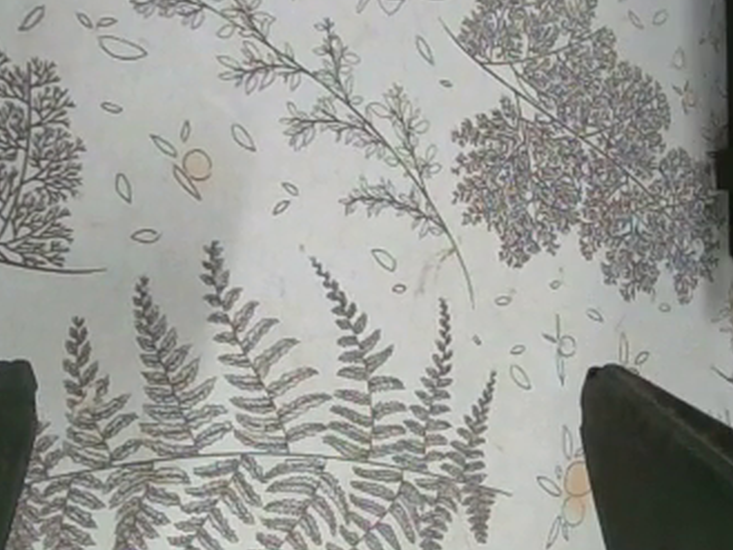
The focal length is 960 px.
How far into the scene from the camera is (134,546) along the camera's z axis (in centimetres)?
21.9

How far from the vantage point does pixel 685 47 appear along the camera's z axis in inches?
12.79

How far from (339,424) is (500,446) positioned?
56 millimetres

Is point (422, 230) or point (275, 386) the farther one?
point (422, 230)

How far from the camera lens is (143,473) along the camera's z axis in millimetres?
220

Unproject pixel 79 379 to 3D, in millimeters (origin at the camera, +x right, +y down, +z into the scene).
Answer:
(-64, 23, 211)

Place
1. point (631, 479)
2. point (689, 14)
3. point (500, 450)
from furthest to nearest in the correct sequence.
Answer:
point (689, 14) → point (500, 450) → point (631, 479)

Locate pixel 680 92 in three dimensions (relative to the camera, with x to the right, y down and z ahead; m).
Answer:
(0.105, -0.061, 0.324)

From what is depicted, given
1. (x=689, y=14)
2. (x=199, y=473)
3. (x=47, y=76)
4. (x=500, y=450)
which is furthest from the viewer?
(x=689, y=14)

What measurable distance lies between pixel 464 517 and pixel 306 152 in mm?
113

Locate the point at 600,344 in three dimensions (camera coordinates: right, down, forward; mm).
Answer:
(72, 21, 303)

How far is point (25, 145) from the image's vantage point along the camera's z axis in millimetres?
204

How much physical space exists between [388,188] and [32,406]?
0.428 ft

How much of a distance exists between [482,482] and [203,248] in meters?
0.109

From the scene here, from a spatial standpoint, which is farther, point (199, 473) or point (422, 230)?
point (422, 230)

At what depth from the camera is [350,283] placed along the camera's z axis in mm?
251

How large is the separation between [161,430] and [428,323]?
8.1cm

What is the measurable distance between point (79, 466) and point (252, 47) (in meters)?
0.108

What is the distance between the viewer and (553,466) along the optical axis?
0.292 m

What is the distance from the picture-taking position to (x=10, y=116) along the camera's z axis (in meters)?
0.202

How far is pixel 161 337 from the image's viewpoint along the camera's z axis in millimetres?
222

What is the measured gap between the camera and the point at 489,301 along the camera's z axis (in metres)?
0.278

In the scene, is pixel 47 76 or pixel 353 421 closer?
pixel 47 76
